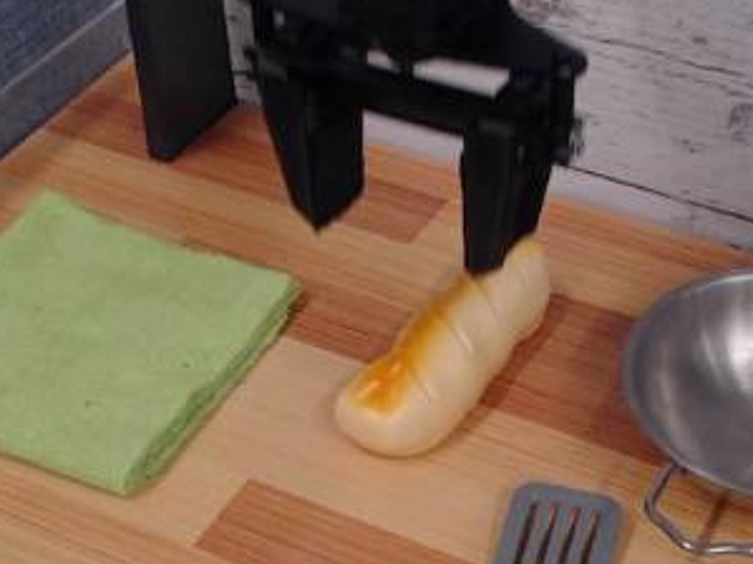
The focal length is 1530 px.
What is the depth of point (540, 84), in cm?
39.5
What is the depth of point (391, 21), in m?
0.387
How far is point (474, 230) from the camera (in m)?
0.413
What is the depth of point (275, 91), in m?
0.417
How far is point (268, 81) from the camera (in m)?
0.416
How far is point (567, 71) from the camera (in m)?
0.379
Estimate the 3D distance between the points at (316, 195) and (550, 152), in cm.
7.9
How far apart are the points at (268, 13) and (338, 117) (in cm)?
3.5
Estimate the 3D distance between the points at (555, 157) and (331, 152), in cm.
7.7
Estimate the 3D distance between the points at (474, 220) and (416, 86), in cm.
3.9
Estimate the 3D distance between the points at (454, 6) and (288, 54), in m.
0.052
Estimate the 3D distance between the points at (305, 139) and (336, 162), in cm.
2.0
